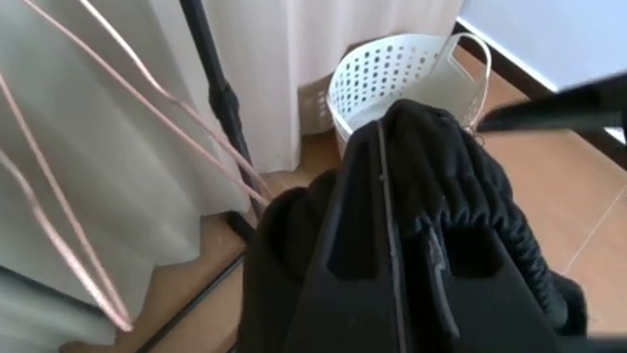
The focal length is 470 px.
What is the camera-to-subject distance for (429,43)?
4.229 ft

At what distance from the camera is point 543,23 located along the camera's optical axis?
4.454ft

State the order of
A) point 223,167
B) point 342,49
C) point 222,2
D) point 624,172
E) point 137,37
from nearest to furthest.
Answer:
point 137,37, point 222,2, point 223,167, point 342,49, point 624,172

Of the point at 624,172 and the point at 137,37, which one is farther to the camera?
the point at 624,172

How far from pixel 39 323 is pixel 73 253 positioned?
0.204 m

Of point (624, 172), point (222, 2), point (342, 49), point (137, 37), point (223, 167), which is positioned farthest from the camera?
point (624, 172)

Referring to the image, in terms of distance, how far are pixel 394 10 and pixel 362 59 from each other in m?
0.162

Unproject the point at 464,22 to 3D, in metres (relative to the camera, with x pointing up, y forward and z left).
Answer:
(0.548, 1.597, -0.536)

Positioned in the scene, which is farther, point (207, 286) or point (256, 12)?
point (207, 286)

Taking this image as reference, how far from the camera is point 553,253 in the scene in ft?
4.381

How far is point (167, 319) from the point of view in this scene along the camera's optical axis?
129.0 cm

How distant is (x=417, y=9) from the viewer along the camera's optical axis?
4.322ft

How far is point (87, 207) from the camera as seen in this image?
3.052ft

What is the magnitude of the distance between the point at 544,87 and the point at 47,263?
146.6cm

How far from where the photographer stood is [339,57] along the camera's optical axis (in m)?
1.230

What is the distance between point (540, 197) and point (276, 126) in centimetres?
85.7

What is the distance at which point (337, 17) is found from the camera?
106.0 cm

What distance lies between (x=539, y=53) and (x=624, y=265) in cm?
70.5

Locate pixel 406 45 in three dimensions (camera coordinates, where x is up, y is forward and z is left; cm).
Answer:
(37.8, 131.4, -26.6)

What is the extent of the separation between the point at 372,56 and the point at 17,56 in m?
0.930

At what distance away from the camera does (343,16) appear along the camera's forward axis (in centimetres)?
108.1

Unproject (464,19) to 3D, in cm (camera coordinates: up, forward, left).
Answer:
(55.5, 158.6, -53.2)
